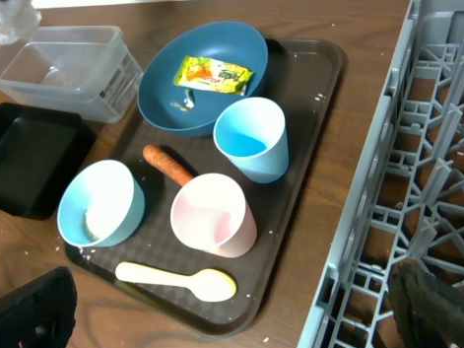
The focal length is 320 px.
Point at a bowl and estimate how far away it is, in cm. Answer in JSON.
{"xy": [228, 42], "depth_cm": 49.1}
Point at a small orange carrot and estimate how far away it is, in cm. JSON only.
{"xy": [156, 157], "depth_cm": 44.0}
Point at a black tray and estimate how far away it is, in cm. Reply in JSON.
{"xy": [306, 62], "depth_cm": 45.4}
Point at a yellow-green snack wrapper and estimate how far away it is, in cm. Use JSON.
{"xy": [206, 74], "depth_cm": 47.3}
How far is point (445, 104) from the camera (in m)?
0.324
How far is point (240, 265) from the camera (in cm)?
35.6
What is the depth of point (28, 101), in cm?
59.1
